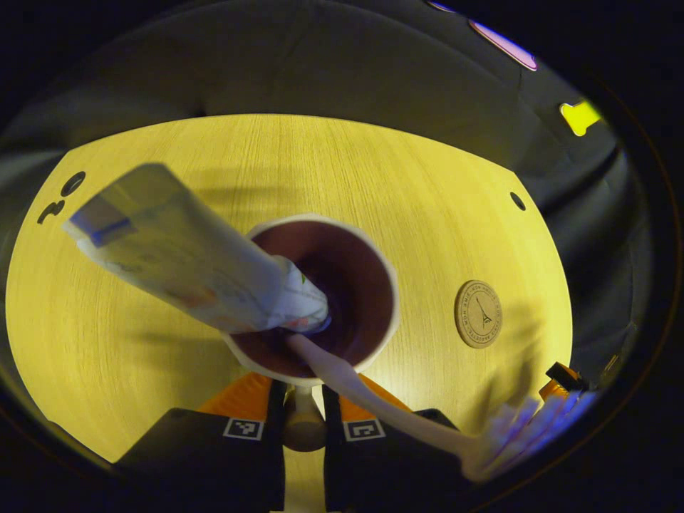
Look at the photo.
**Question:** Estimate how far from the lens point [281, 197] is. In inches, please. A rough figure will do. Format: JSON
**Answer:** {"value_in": 8}

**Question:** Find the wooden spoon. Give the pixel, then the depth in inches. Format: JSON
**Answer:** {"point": null, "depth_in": null}

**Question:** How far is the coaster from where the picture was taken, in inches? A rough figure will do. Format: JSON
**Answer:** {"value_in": 9}

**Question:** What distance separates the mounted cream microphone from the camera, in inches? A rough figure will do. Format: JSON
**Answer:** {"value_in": null}

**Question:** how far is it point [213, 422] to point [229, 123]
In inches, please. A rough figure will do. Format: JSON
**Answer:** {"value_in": 14}

